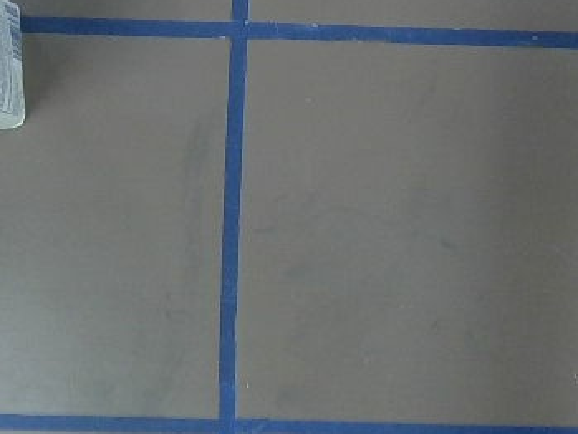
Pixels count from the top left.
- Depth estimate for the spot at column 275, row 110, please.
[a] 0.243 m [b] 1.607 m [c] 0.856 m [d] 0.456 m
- d
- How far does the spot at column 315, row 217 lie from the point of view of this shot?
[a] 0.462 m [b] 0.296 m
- a
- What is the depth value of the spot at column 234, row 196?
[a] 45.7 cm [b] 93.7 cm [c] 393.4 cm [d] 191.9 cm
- a
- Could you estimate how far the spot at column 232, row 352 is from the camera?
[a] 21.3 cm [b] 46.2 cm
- b
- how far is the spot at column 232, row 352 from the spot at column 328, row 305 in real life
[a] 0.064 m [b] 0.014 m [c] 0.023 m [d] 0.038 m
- a
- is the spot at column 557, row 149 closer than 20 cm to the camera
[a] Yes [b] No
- b
